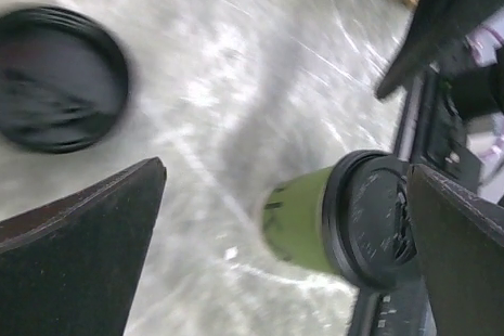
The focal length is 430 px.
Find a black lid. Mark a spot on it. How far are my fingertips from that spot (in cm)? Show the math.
Where the fingertips would meet: pixel (282, 172), depth ≈ 14.9 cm
Black lid: pixel (47, 78), depth ≈ 25.3 cm
Ahead = object depth - fingertip depth = 25.3 - 14.9 = 10.4 cm
Right of the fingertips ≈ -14.6 cm
Down from the fingertips ≈ -4.4 cm
Distance = sqrt(ahead^2 + right^2 + down^2) = sqrt(10.4^2 + (-14.6)^2 + (-4.4)^2) = 18.5 cm
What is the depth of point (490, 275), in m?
0.084
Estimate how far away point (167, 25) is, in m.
0.325
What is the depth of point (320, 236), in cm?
25.3
